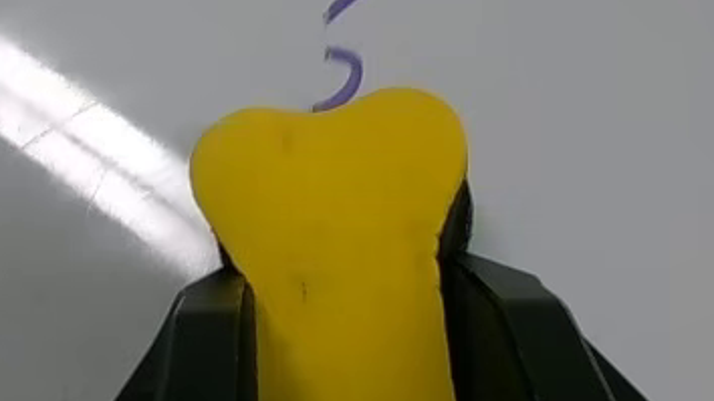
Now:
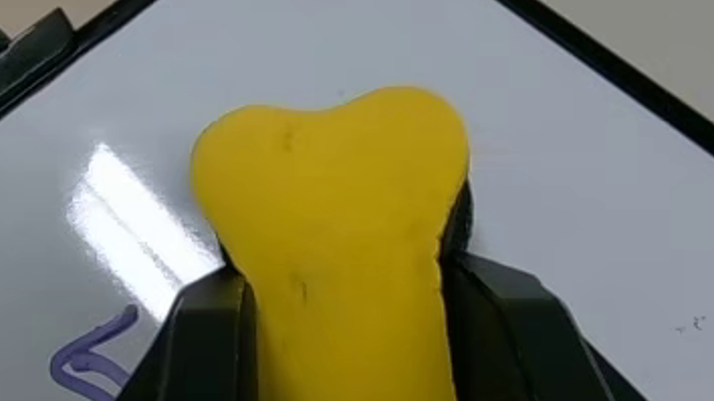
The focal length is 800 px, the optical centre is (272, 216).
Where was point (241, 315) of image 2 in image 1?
on the gripper
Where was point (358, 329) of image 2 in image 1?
moved
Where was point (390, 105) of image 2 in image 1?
moved
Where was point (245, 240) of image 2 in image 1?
moved
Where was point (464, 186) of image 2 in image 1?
on the gripper
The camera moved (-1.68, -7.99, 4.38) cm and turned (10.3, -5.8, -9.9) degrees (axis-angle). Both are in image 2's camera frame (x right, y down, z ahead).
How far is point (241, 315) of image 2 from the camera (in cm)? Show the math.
Same point in image 1: it moves with the camera, so can't triangulate
Depth ≈ 8.6 cm
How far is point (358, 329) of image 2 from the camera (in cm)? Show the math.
Same point in image 1: it moved, so can't triangulate
Depth ≈ 9.2 cm
